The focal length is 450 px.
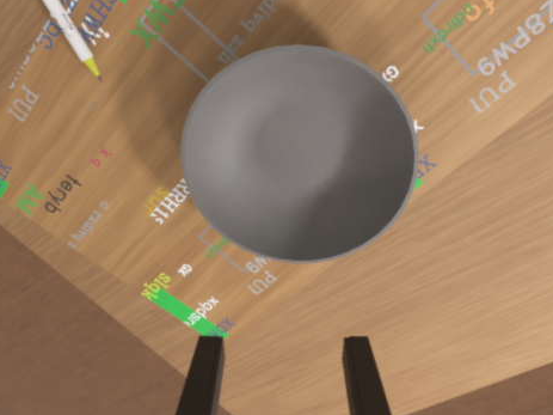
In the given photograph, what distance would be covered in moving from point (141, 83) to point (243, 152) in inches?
3.63

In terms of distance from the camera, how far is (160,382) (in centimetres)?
201.0

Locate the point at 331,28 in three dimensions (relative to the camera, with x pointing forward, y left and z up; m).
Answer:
(0.311, -0.038, 0.123)

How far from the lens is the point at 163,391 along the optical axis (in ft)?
6.705

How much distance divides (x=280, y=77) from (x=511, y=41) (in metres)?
0.158

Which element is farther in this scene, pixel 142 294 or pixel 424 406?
pixel 424 406

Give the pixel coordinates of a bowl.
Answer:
(300,154)

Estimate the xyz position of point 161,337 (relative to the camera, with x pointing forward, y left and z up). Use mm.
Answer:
(485, 124, -141)

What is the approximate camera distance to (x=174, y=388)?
2.022 meters

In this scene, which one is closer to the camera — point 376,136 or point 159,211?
point 376,136

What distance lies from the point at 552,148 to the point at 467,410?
75.80 inches

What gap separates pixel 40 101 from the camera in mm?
359

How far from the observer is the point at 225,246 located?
1.360ft

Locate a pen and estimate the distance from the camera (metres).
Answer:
(68, 28), 0.320 metres

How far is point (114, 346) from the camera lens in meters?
1.917

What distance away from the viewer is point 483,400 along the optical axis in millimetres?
1872

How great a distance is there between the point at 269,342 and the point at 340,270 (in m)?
0.122

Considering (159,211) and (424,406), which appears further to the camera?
(424,406)

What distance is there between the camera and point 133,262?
43.4 centimetres
